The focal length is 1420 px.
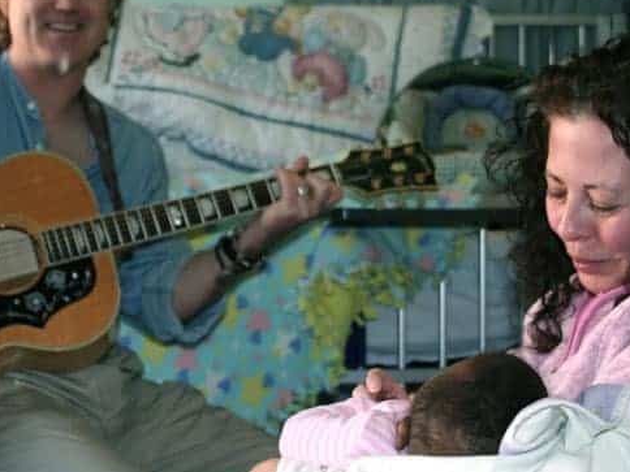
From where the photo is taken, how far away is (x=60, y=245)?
227cm

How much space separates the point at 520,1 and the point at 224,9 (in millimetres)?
882

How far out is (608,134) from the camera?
1.27 meters

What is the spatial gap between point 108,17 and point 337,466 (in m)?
1.49

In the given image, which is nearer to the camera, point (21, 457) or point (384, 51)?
point (21, 457)

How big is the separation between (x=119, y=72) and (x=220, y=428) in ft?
3.48

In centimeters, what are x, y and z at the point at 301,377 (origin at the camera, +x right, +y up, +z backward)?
(-3, -30, -297)

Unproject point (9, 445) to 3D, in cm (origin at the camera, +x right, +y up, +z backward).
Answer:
(-45, -31, -207)

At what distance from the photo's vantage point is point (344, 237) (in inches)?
118

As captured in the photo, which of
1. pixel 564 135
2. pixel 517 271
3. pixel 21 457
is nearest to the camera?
pixel 564 135

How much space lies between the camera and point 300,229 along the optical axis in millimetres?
3004

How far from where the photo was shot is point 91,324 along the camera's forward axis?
223cm

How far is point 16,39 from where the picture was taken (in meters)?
2.43

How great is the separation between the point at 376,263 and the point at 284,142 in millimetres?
332

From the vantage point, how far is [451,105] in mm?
3072

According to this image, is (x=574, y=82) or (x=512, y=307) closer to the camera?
(x=574, y=82)

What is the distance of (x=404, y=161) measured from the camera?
8.15ft

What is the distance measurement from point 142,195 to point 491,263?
94cm

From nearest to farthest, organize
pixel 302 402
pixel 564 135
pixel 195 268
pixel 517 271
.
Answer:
pixel 564 135, pixel 517 271, pixel 195 268, pixel 302 402

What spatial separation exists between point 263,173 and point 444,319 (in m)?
0.49

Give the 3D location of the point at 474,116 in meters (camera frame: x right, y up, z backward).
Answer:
(0.34, 0.26, -3.07)

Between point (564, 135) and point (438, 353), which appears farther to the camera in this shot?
point (438, 353)

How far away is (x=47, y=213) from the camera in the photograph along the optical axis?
228 cm
